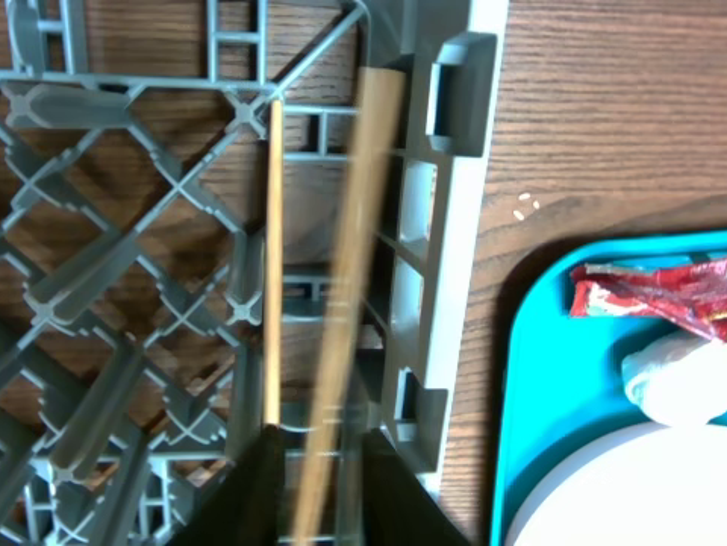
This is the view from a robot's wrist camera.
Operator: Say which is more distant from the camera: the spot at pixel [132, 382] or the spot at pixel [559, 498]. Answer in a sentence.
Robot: Ranking the spot at pixel [132, 382] and the spot at pixel [559, 498] by depth, the farther comes out as the spot at pixel [559, 498].
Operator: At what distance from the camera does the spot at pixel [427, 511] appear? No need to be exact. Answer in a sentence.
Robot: The spot at pixel [427, 511] has a depth from the camera of 6 centimeters.
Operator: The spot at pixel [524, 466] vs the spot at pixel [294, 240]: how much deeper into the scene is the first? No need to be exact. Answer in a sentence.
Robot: The difference in camera distance, the spot at pixel [524, 466] minus the spot at pixel [294, 240], is 6 centimeters.
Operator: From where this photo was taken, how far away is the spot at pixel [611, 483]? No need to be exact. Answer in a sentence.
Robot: In camera coordinates, the spot at pixel [611, 483] has a depth of 27 centimeters.
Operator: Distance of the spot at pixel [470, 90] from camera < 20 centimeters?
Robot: yep
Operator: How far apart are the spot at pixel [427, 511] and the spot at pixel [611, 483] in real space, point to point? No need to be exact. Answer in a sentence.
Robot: In the real scene, the spot at pixel [427, 511] and the spot at pixel [611, 483] are separated by 26 centimeters, point to point.
